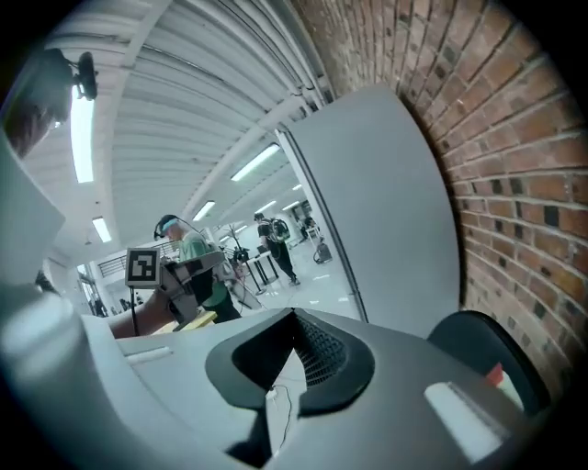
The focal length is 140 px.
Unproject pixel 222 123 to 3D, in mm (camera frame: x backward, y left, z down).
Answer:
(-1537, 1035, -1664)

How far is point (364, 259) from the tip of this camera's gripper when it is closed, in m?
0.524

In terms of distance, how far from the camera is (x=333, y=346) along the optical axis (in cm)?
6.4

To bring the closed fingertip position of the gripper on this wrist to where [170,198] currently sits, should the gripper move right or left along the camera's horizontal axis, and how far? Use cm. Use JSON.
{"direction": "left", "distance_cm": 274.6}

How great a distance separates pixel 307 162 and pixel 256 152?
8.642 feet

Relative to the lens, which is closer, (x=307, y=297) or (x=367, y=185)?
(x=367, y=185)

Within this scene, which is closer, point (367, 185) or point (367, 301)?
point (367, 185)

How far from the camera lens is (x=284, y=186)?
3913mm

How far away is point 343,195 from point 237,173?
2.599m

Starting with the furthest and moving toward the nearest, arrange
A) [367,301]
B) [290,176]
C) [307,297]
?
[290,176] > [307,297] > [367,301]

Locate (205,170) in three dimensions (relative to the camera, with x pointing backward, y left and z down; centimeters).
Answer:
(-235.2, 179.1, -136.9)

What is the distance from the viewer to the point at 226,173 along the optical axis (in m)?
2.701

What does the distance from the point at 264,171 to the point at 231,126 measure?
5.910 feet

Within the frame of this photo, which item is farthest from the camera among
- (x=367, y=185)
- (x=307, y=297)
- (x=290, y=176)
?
(x=290, y=176)

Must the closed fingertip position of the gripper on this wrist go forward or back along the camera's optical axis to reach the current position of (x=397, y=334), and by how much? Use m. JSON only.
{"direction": "back", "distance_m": 0.051}

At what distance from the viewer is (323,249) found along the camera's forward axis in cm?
322.7

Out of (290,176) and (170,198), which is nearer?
(170,198)

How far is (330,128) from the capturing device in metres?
0.466

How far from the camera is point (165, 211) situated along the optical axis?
271.5 centimetres

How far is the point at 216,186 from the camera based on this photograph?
2981mm

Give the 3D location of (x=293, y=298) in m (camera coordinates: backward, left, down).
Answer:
(-2.156, 0.012, 0.993)

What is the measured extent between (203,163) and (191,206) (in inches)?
50.32

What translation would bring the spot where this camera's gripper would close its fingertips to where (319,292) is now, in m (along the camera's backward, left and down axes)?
(-1.904, -0.386, 0.774)

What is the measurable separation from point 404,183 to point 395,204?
87 mm

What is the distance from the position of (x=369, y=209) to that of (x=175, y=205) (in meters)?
3.993

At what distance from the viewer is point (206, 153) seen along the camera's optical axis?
1957mm

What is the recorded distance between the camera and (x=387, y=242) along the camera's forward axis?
0.485 m
